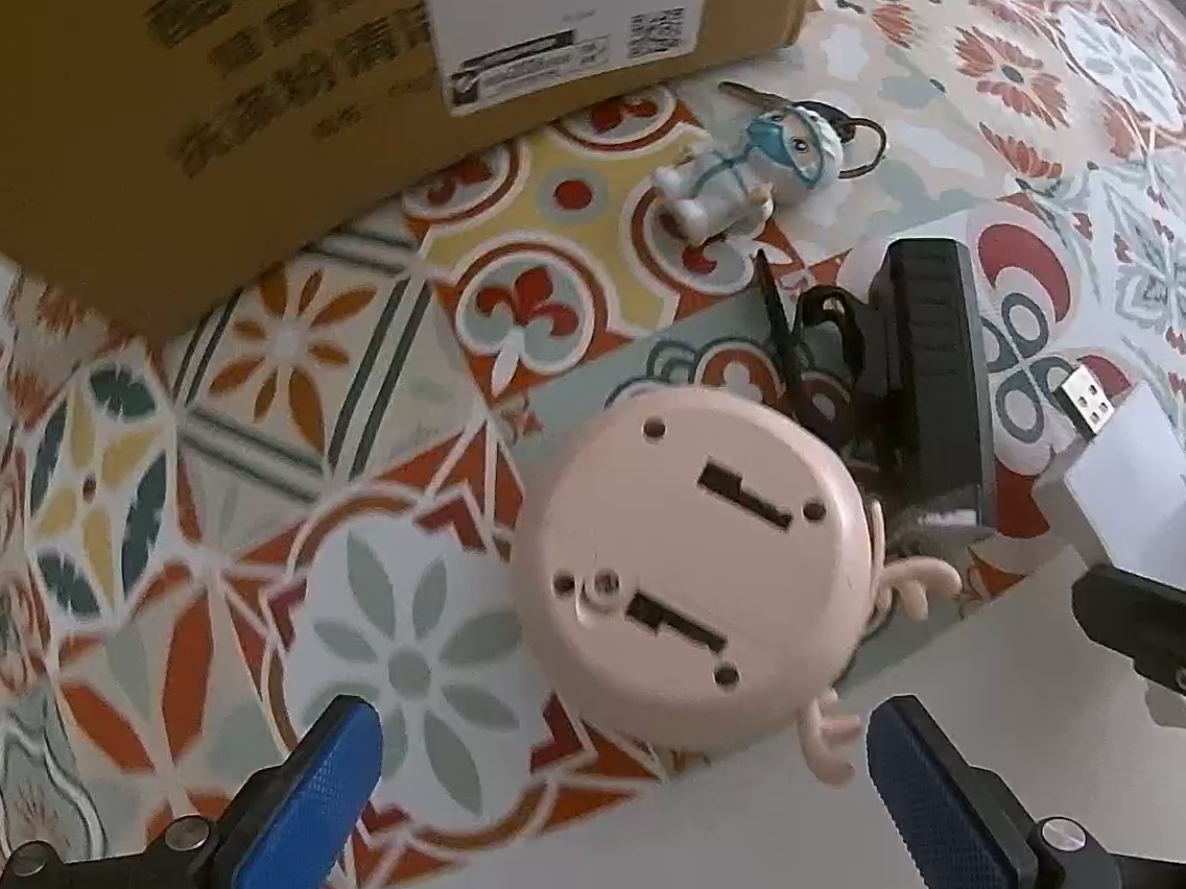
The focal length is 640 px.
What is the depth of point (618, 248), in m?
0.155
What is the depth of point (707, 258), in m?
0.153
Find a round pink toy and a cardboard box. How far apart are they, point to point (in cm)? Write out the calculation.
Round pink toy: at (697, 567), depth ~ 10.9 cm
Cardboard box: at (159, 143), depth ~ 9.3 cm
Difference across the image ~ 14.5 cm
Depth difference = 10.9 - 9.3 = 1.6 cm
Total distance = sqrt(difference across the image**2 + depth difference**2) = sqrt(14.5**2 + 1.6**2) = 14.6 cm
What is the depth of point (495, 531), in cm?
14.6
